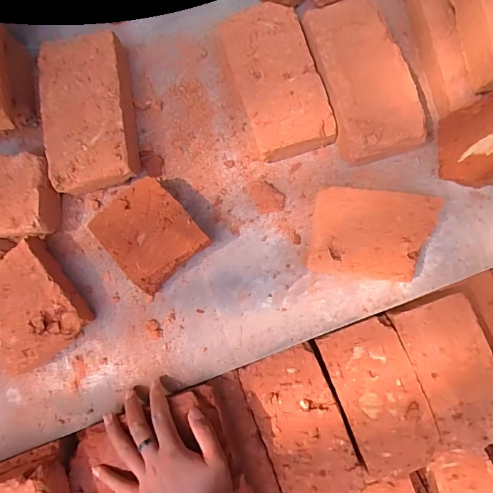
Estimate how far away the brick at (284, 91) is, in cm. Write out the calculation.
Edge pixels: (252, 6), (302, 153)
True span: about 20.1 cm
Apparent span = sqrt((302 - 252)^2 + (153 - 6)^2) = 155 px
Focal length: about 400 px
Distance from the camera = focal length * true span / apparent span = 400 * 20.1 / 155 = 51.9 cm
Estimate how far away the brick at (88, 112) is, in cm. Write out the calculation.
Edge pixels: (78, 36), (96, 189)
True span: about 20.3 cm
Apparent span = sqrt((96 - 78)^2 + (189 - 36)^2) = 154 px
Distance from the camera = focal length * true span / apparent span = 400 * 20.3 / 154 = 52.7 cm
